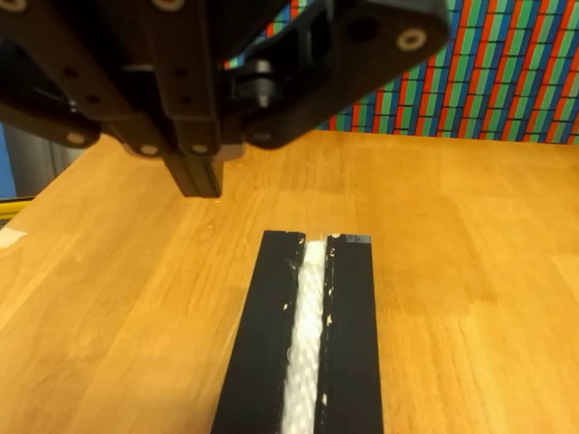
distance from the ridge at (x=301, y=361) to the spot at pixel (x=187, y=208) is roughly 23.8 centimeters
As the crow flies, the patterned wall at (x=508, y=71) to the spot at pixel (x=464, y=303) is 61.1 centimeters.
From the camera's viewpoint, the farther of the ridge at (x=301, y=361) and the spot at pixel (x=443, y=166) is the spot at pixel (x=443, y=166).
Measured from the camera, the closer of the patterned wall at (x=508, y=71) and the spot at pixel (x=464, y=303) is the spot at pixel (x=464, y=303).
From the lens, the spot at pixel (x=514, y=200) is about 42.6 centimeters away.
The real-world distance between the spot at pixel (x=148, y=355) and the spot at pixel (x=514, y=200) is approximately 35.2 centimeters.
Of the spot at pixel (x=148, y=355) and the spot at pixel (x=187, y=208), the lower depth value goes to the spot at pixel (x=148, y=355).
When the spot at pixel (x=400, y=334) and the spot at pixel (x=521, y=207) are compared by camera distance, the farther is the spot at pixel (x=521, y=207).
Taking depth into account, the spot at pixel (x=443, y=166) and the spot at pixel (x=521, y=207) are 9.3 centimeters apart.
